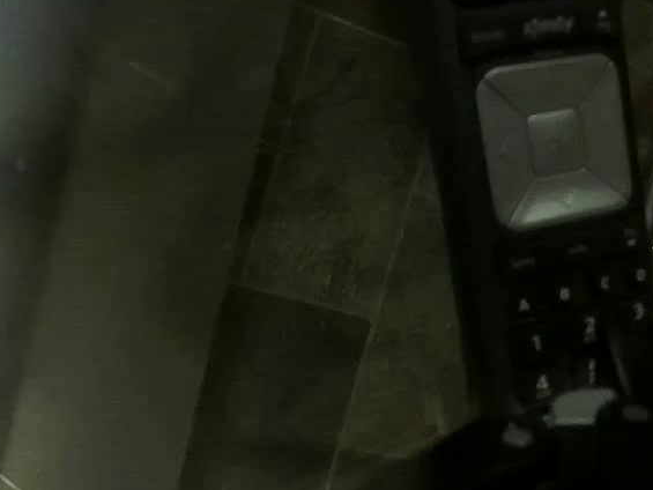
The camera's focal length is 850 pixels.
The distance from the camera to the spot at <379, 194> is 0.19 meters.
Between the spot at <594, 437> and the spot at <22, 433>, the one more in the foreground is the spot at <594, 437>.
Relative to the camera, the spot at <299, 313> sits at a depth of 0.19 meters.
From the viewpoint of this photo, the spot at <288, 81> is 0.19 meters away.
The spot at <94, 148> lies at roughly 0.18 meters from the camera.
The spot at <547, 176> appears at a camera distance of 0.18 meters.
